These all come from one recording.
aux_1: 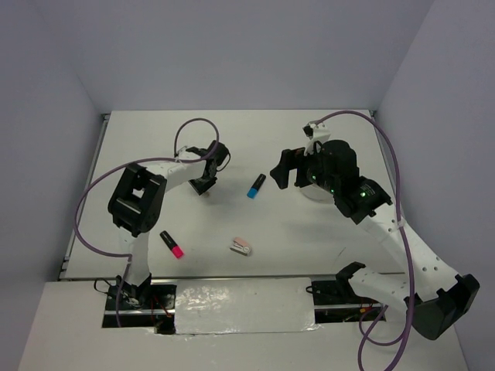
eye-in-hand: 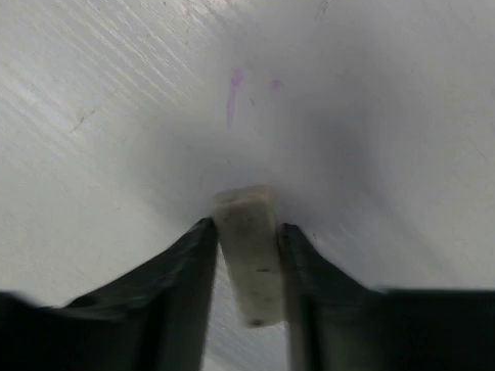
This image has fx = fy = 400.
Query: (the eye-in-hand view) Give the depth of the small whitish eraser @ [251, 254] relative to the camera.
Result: 14.6 centimetres.
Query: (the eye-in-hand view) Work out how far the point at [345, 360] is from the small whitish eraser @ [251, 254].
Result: 10.5 centimetres.
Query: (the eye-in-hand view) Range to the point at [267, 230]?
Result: 14.2 centimetres.
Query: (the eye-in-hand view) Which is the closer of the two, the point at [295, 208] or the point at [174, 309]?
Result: The point at [174, 309].
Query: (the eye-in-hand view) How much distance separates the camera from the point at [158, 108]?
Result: 13.7 centimetres.
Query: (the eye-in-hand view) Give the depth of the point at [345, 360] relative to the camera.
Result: 4.2 centimetres.
